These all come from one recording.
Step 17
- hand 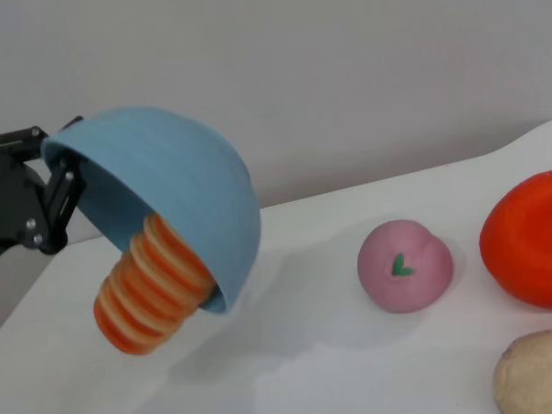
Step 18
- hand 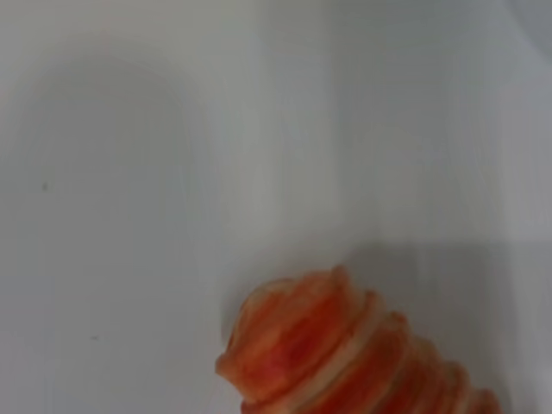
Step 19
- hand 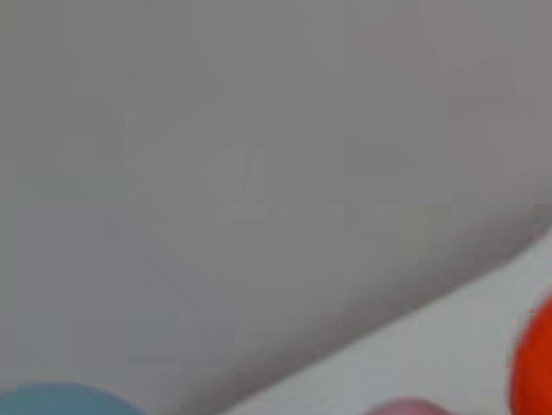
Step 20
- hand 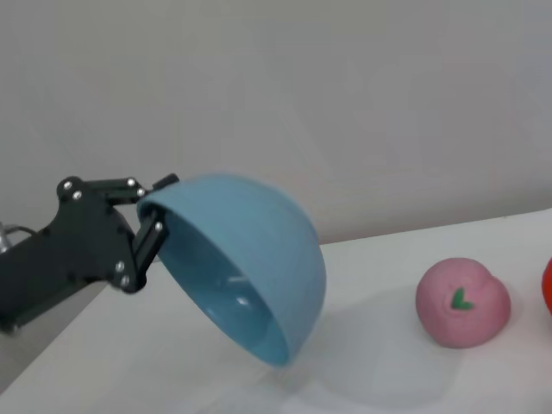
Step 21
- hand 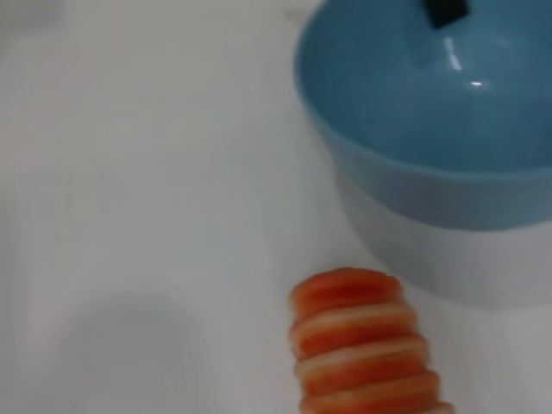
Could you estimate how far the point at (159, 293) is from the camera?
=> Depth: 25.2 cm.
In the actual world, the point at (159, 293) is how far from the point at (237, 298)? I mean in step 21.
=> Looks like 3.7 cm.
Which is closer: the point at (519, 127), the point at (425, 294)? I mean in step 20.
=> The point at (425, 294) sits closer.
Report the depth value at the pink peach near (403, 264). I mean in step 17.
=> Somewhere near 36.8 cm.
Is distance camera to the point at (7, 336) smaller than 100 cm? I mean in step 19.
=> Yes.
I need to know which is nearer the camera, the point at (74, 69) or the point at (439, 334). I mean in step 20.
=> I'd say the point at (439, 334).
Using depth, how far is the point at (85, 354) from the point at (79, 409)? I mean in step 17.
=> Around 8.4 cm.
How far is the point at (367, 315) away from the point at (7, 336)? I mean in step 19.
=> It comes to 23.2 cm.
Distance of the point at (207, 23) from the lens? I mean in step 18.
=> That's 18.5 cm.
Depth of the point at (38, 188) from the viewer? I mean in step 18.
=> I'd say 17.3 cm.
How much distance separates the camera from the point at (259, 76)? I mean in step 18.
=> It's about 18.8 cm away.
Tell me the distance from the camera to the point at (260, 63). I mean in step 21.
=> I'd say 32.4 cm.
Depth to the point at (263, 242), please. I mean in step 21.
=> It's about 26.9 cm away.
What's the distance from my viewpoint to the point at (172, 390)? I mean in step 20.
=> It's 53.2 cm away.
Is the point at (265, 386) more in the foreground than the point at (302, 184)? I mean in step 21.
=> Yes.
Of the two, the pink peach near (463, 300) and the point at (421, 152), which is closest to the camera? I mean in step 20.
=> The pink peach near (463, 300), I think.
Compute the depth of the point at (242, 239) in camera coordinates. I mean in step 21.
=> It's 26.8 cm away.
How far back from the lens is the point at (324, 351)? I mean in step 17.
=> It's 40.4 cm away.
